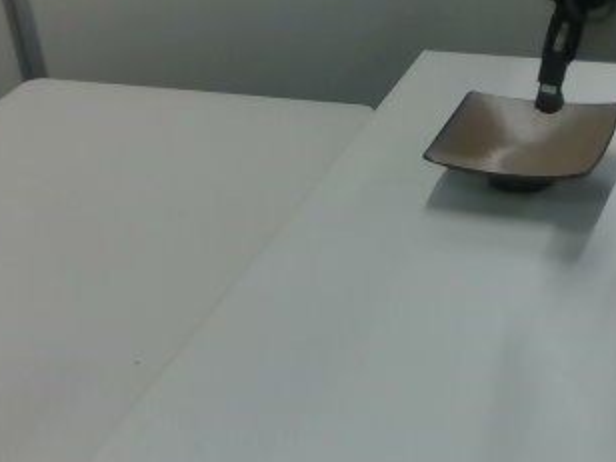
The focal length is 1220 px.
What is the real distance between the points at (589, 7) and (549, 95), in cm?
11.3
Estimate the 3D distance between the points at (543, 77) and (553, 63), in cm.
2.4
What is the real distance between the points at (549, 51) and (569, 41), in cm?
3.4
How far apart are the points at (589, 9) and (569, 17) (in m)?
0.02
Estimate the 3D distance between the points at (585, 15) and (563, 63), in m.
0.07
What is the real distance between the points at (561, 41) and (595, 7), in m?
0.05
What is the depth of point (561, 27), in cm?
125.9
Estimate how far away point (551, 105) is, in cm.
133.3
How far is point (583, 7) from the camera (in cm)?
124.1
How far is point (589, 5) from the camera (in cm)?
124.0
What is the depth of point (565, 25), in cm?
125.8
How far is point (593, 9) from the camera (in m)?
1.25
